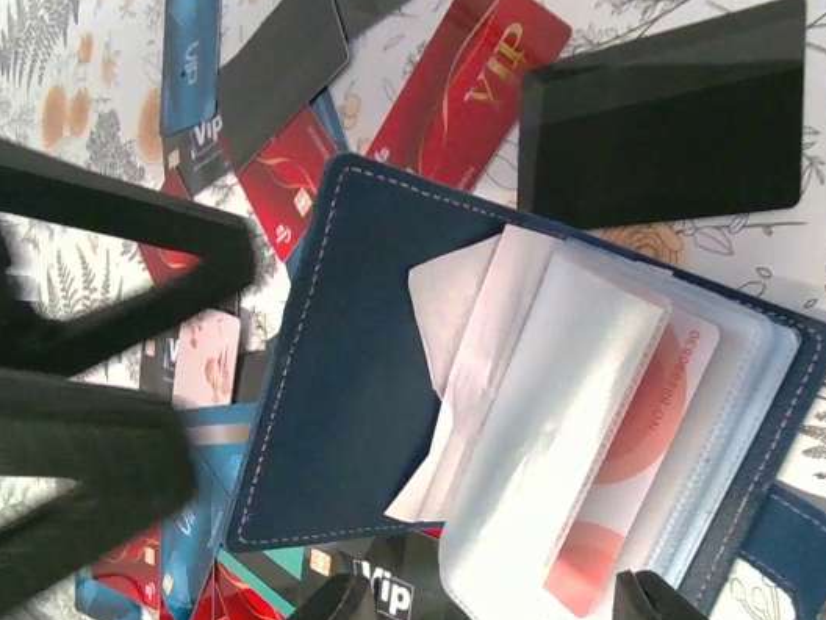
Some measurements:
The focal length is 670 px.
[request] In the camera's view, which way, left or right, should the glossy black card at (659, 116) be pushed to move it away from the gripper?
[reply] right
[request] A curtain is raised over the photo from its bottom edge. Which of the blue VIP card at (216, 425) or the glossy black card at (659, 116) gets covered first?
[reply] the blue VIP card
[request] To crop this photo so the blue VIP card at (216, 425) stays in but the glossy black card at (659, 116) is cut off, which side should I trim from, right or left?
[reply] right
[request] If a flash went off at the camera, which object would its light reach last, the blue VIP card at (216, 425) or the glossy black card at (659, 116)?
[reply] the blue VIP card
